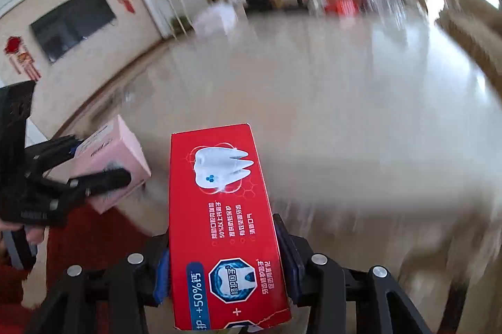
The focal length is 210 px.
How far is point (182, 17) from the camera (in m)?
2.927
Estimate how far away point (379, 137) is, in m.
0.151
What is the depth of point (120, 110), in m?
0.378
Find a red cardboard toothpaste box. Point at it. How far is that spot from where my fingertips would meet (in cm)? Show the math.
Where the fingertips would meet: pixel (228, 223), depth ≈ 12.9 cm
Red cardboard toothpaste box: pixel (224, 221), depth ≈ 8.5 cm
Forward = object depth - fingertip depth = 8.5 - 12.9 = -4.4 cm
Right of the fingertips ≈ -0.2 cm
Down from the fingertips ≈ -1.3 cm
Distance = √(forward² + right² + down²) = √((-4.4)² + (-0.2)² + (-1.3)²) = 4.6 cm
